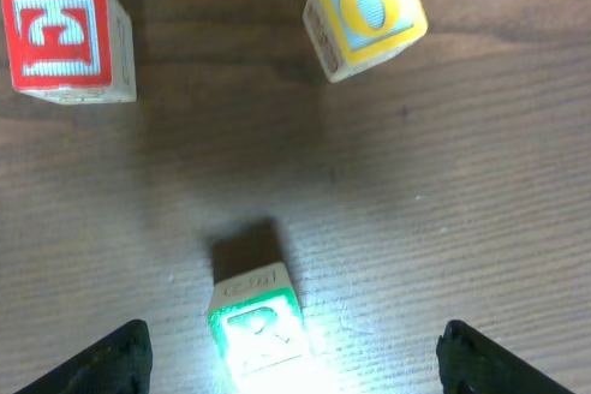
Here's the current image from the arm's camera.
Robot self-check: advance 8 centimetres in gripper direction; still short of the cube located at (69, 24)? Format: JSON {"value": false}
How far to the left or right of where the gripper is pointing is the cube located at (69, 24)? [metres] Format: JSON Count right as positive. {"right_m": -0.065}
